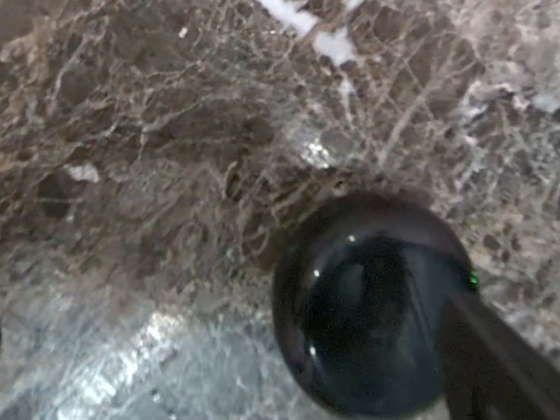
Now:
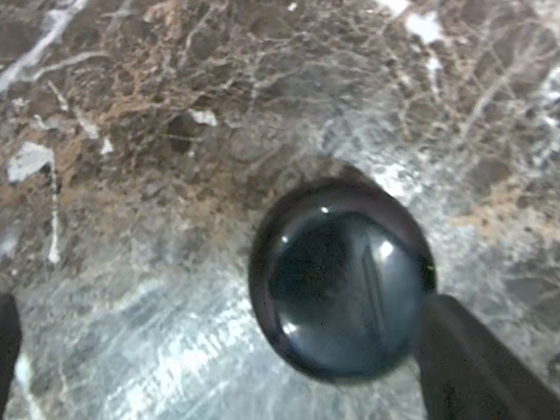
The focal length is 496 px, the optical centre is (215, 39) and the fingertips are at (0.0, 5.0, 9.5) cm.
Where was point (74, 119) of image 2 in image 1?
out of view
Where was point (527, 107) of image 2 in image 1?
[446, 128]
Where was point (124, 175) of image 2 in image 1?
out of view
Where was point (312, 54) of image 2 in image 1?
[208, 86]
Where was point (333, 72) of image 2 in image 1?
[234, 106]
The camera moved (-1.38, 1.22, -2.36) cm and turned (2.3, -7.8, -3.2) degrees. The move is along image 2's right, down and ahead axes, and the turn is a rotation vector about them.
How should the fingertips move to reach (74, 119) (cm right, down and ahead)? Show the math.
Same point in image 1: out of view, so can't triangulate
Estimated depth ≈ 14.6 cm
Right of the camera ≈ -4.2 cm
Down from the camera ≈ 2.2 cm
From the fingertips = (right, down, depth) - fingertips = (-4.2, 2.2, 14.6) - (0.0, 5.0, 9.5) = (-4.2, -2.8, 5.1) cm
Would the fingertips close on that exact spot? no
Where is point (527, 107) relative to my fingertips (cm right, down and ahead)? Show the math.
Same point in image 1: (446, 128)
Lens distortion: small
Corrected for the turn = (446, 128) rotated by (-2.3, 7.8, 3.2) degrees = (530, 172)
Shift in y = 172 - 107 = 65 px
Pixels from centre = 172 - 39 = 133 px
Depth = (focal length * move down - pixels from centre * move ahead) / shift = (496 * 1.22 - 133 * (-2.36)) / 65 = (605.12 - (-313.88)) / 65 = 919 / 65 = 14.1 cm
Right of the camera = (x - centre x) * depth / focal length = (527 - 215) * 14.1 / 496 = 8.9 cm
Down from the camera = (y - centre y) * depth / focal length = (107 - 39) * 14.1 / 496 = 1.9 cm
From the fingertips = (right, down, depth) - fingertips = (8.9, 1.9, 14.1) - (0.0, 5.0, 9.5) = (8.9, -3.1, 4.6) cm
Would the fingertips close on that exact spot? no
